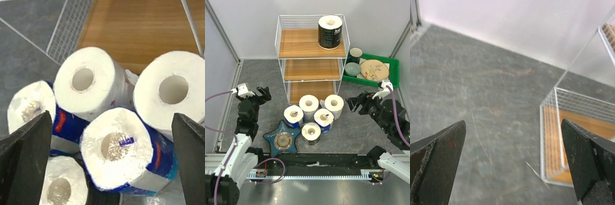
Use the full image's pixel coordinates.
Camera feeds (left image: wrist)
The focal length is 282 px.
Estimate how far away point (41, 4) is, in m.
0.742
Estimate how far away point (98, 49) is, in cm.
43.6
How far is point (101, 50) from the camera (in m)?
0.432
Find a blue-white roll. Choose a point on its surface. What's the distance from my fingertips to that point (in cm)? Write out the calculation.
Where the fingertips would meet: pixel (111, 119), depth: about 14.9 cm
Blue-white roll: pixel (127, 152), depth: about 35.1 cm
Forward = object depth - fingertip depth = 35.1 - 14.9 = 20.2 cm
Right of the fingertips: about 1.7 cm
Down from the fingertips: about 6.9 cm
Total distance = sqrt(forward^2 + right^2 + down^2) = sqrt(20.2^2 + 1.7^2 + 6.9^2) = 21.4 cm
